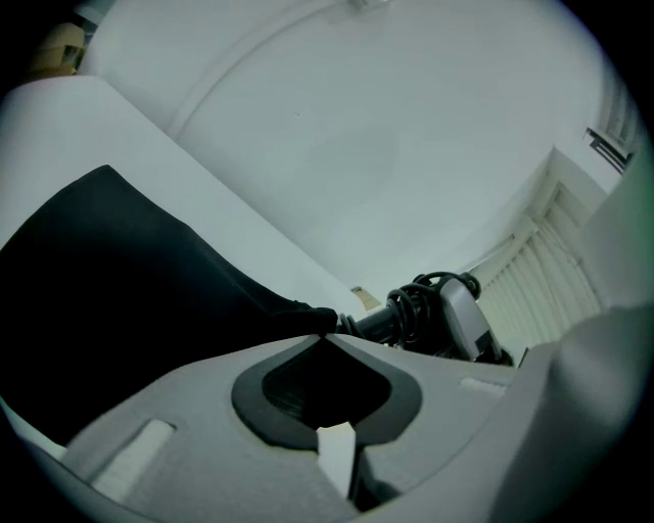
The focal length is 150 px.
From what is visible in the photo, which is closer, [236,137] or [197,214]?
[197,214]

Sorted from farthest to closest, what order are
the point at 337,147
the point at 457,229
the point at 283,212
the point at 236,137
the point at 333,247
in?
the point at 457,229
the point at 333,247
the point at 283,212
the point at 337,147
the point at 236,137

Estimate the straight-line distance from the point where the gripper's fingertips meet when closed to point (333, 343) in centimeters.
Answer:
1.8

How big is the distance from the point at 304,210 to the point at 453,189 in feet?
1.976

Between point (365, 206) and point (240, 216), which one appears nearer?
point (240, 216)

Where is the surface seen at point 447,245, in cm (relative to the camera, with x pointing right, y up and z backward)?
(79.2, 9.1, -83.9)

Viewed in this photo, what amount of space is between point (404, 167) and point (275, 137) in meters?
0.367

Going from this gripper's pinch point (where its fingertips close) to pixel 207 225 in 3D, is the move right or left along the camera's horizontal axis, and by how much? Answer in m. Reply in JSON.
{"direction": "left", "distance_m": 0.192}

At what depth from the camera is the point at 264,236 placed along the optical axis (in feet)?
1.074

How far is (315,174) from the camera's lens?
37.4cm

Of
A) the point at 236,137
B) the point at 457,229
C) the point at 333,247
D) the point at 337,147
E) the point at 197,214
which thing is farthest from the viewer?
the point at 457,229

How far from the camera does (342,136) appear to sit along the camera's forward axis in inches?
12.11

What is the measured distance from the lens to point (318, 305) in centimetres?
37.8

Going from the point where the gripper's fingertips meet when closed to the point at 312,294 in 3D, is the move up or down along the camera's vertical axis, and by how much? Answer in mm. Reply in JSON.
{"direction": "down", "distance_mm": 35}

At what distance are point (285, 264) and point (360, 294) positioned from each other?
863mm

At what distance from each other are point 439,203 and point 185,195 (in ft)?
2.644

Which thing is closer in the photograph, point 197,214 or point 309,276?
point 197,214

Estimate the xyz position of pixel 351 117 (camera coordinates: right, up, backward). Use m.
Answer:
(0.061, 0.324, -0.275)

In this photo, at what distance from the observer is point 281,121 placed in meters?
0.257

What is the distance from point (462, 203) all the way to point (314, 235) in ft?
2.339

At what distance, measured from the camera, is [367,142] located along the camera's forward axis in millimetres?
327

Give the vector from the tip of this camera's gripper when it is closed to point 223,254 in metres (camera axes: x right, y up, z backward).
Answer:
(-0.164, 0.061, -0.104)

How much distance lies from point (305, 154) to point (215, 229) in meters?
0.266

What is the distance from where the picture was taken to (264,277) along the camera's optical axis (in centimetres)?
27.0

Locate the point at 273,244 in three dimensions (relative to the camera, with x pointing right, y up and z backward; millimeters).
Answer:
(-117, 35, -343)

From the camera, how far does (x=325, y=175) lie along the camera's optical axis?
1.252ft

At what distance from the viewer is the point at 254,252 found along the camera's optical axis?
11.04 inches
